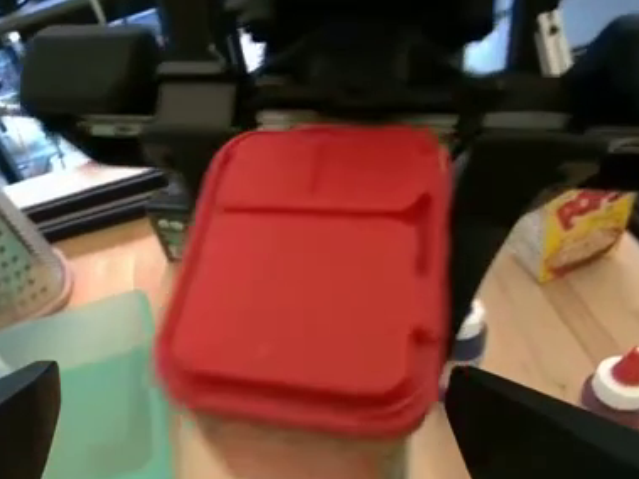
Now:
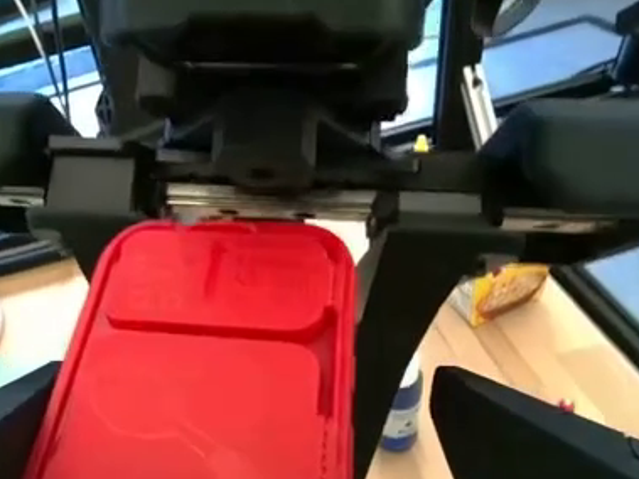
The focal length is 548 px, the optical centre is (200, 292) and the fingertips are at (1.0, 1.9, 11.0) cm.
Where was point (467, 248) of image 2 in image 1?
[551, 157]
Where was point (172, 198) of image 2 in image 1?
[266, 121]
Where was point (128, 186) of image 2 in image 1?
[229, 106]
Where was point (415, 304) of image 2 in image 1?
[499, 207]
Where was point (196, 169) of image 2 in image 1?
[293, 91]
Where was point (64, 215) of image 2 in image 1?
[173, 131]
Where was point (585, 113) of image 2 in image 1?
out of view
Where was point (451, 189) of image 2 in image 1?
[535, 108]
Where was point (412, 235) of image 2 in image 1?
[499, 144]
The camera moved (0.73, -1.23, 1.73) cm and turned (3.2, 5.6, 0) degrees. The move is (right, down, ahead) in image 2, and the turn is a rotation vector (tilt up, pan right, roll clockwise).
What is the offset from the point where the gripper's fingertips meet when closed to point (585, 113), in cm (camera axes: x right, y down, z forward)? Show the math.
In image 1: out of view, so can't triangulate
Depth ≈ 11.1 cm
Right of the camera = (x − centre x) × depth / focal length = (585 − 200) × 11.1 / 548 = 7.8 cm
Down from the camera = (y − centre y) × depth / focal length = (113 − 292) × 11.1 / 548 = -3.6 cm
Offset = (right, down, depth) − fingertips = (7.8, -3.6, 11.1) − (1.0, 1.9, 11.0) = (6.8, -5.5, 0.1) cm
Would closing now pinch that exact spot? no
